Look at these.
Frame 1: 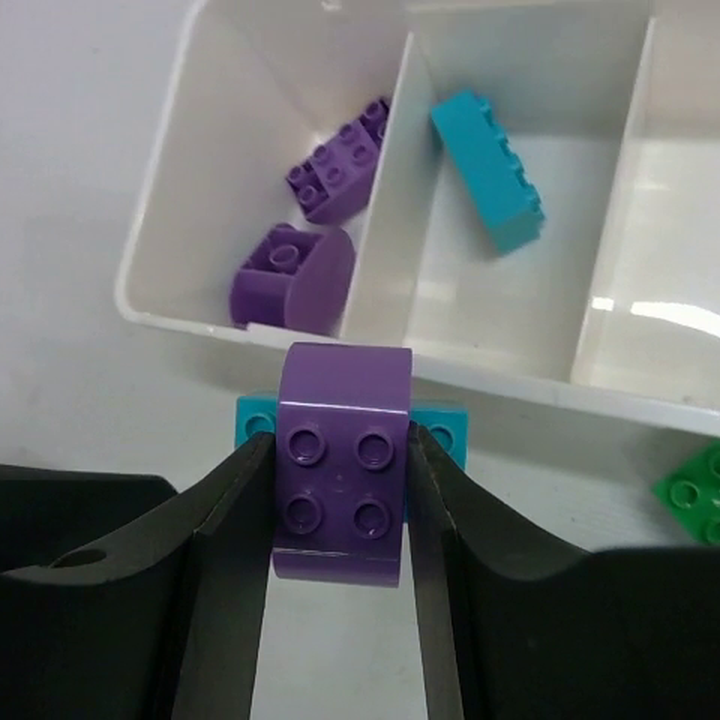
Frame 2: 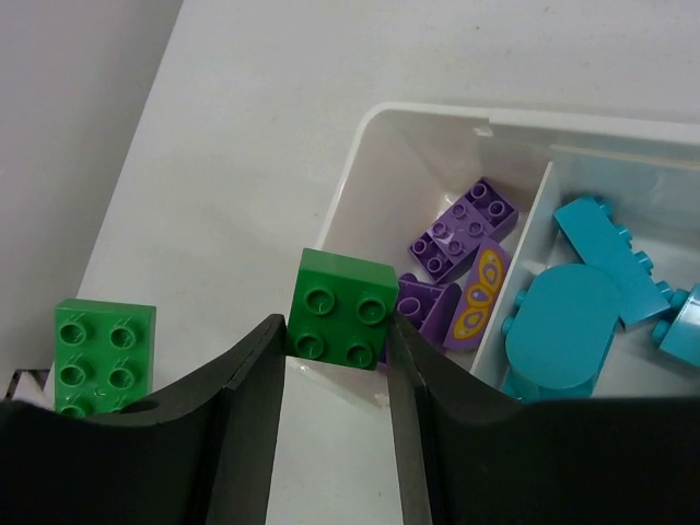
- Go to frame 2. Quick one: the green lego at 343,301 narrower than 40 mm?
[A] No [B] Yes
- B
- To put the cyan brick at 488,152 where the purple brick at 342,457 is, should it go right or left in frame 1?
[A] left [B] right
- A
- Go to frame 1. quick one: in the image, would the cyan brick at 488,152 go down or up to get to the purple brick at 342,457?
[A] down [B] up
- A
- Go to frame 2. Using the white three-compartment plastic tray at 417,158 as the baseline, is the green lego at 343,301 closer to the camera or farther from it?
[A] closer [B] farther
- A
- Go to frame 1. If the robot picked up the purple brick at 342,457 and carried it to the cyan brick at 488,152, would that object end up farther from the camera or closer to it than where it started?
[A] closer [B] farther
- B
